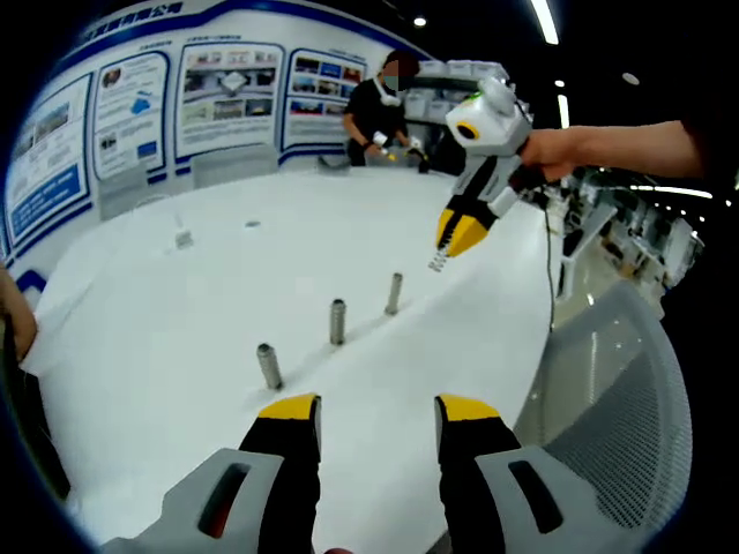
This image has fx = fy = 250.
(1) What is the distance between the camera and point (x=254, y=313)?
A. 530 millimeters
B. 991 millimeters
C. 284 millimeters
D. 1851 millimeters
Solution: C
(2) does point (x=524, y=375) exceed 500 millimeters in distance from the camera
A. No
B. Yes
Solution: A
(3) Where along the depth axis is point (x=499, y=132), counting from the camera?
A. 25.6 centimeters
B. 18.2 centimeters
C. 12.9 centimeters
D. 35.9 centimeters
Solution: B
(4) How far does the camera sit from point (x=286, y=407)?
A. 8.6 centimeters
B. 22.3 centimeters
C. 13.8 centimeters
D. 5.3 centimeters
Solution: A
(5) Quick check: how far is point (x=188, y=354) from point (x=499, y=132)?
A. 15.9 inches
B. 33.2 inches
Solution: A
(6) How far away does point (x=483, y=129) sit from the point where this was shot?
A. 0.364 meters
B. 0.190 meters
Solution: B
